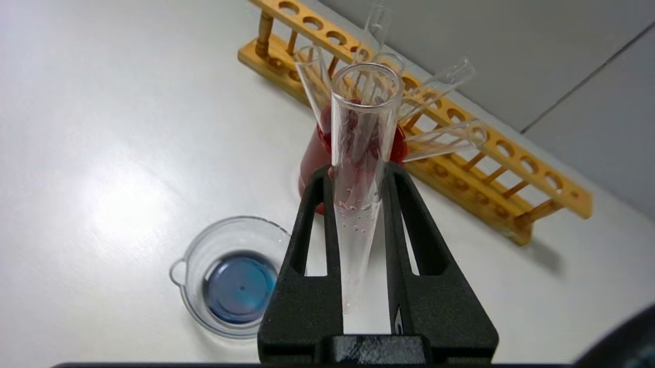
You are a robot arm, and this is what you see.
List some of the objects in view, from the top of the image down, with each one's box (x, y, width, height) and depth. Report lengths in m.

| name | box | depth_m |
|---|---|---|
| wooden test tube rack | [238, 0, 354, 245] | 0.401 |
| red cup | [299, 106, 109, 109] | 0.274 |
| glass bowl | [169, 216, 121, 123] | 0.267 |

